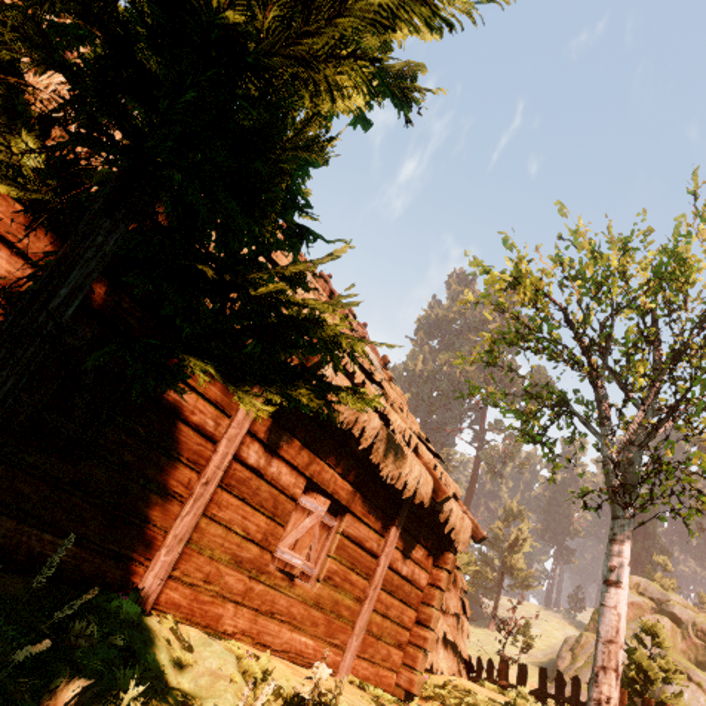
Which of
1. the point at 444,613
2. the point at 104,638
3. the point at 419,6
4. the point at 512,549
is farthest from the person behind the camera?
the point at 512,549

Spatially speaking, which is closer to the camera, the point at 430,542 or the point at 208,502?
the point at 208,502

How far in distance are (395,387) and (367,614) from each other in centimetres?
551

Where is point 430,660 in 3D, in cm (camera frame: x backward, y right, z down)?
(-993, 167, 672)

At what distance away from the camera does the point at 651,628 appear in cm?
1346

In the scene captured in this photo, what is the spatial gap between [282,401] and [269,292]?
2.02 feet

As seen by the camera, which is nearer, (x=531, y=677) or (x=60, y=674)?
(x=60, y=674)

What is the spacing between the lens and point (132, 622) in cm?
410

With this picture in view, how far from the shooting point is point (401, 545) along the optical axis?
8427 mm

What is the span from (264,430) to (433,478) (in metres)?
3.86

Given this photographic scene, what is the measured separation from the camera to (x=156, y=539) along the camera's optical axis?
4.82 m

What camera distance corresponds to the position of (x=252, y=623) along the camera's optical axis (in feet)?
19.0

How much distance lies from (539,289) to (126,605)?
43.6ft

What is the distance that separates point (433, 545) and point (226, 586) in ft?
16.5

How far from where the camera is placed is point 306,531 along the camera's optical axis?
6527 mm

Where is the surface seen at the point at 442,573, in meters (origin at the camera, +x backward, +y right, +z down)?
(-9.08, 1.73, 4.34)

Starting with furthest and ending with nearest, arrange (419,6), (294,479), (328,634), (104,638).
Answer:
(328,634) → (294,479) → (104,638) → (419,6)

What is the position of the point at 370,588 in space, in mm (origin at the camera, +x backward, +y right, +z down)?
(-7619, 267, 3923)

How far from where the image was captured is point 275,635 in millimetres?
6060

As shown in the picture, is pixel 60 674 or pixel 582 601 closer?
pixel 60 674

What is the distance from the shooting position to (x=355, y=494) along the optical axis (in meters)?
7.38

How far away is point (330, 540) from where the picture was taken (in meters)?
7.08

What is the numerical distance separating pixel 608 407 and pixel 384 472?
9.25 meters
